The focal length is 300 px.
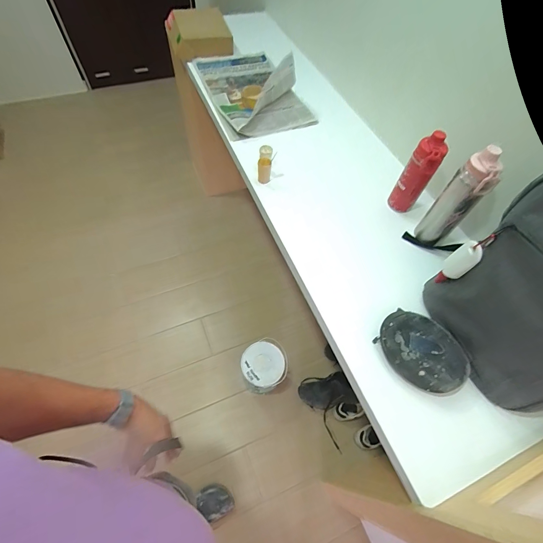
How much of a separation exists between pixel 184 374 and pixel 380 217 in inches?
43.50

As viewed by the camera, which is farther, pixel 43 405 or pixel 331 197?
pixel 331 197

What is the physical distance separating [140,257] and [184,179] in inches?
25.66

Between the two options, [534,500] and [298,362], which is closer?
[534,500]

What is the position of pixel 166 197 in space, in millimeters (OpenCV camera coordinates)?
(-656, -467, 1909)

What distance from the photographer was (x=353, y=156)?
3.921 ft

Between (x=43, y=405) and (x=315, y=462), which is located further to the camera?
(x=315, y=462)

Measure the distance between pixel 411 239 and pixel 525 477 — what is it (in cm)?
53.0

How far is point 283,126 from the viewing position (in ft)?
3.330

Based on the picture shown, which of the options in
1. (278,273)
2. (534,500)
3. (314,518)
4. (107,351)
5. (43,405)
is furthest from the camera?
(278,273)

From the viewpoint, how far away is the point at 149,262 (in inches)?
63.30

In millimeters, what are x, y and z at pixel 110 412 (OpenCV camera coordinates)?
(-259, 227, 489)

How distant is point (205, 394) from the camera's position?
1.303m

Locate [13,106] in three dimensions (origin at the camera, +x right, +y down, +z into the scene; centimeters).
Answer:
(-159.3, -102.3, 188.1)

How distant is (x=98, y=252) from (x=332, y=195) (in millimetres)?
1267

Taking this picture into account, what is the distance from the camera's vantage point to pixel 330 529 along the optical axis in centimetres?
108.6

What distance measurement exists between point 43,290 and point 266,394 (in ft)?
3.906

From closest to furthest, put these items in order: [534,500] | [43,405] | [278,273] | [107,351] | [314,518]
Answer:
[43,405], [534,500], [314,518], [107,351], [278,273]

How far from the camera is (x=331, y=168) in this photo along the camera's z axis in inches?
46.63

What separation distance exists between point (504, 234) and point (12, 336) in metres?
1.732

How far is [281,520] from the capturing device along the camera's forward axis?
3.635 ft

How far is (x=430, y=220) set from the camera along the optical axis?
0.772 m

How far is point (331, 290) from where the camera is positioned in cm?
144.1
